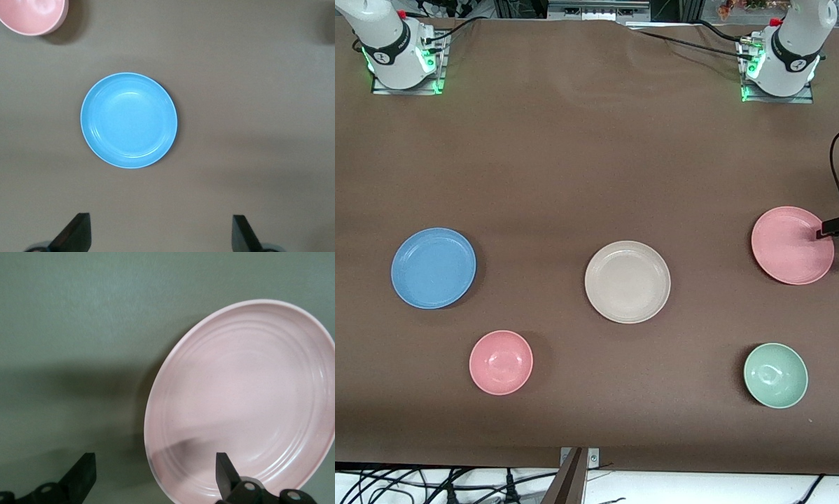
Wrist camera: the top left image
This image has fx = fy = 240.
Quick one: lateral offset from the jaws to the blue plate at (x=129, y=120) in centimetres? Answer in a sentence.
That's 9.3 cm left.

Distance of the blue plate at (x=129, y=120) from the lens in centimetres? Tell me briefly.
About 51.1 cm.

